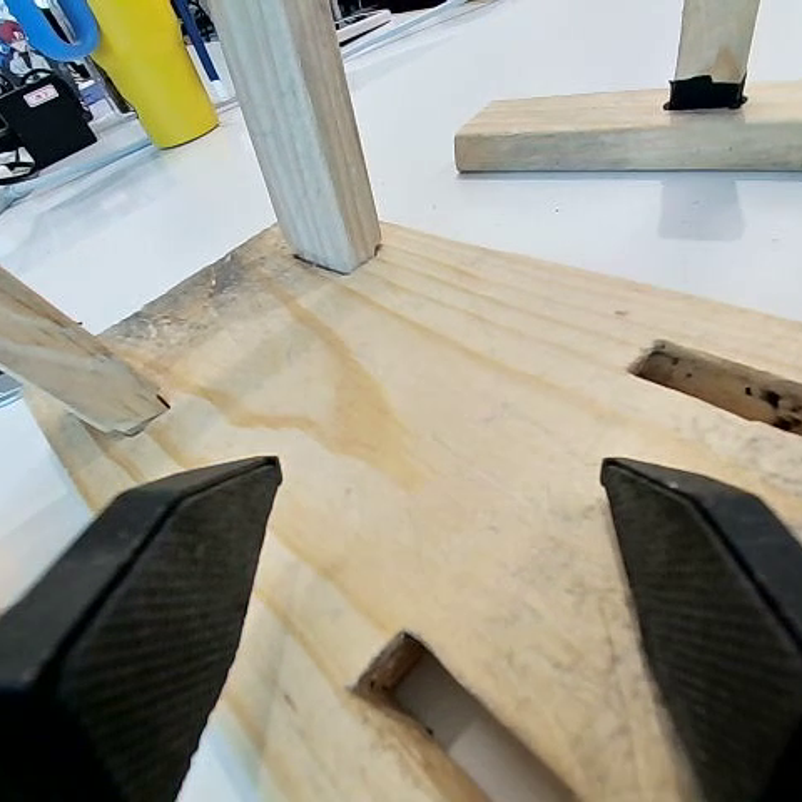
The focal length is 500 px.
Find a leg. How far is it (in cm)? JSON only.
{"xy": [296, 126], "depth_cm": 17.4}
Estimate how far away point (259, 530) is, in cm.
8.6
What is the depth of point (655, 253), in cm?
18.1
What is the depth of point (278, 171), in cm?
19.0
